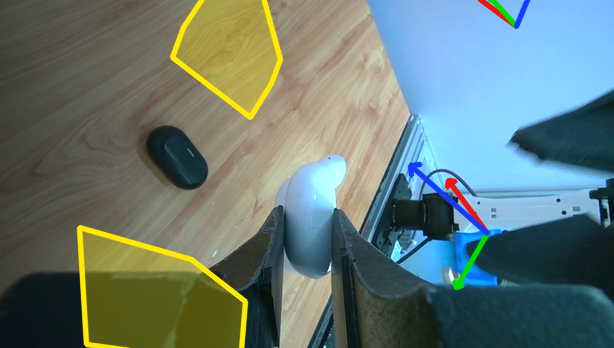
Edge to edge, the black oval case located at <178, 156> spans 4 centimetres.
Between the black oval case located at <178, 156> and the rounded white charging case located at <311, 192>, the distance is 20 centimetres.
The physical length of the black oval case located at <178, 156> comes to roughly 7 centimetres.
